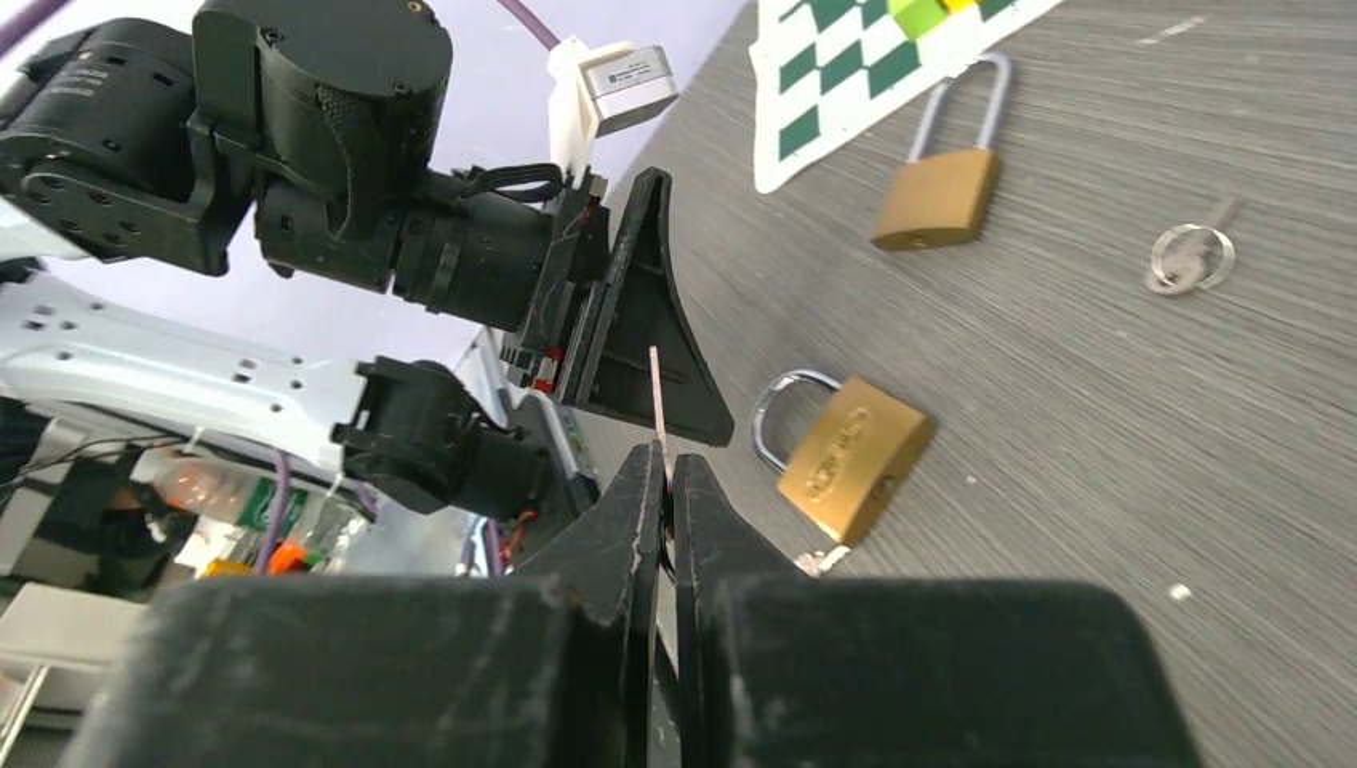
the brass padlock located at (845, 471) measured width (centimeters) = 6.4
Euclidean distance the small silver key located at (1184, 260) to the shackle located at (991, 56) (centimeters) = 17.4
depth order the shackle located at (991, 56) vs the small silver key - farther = shackle
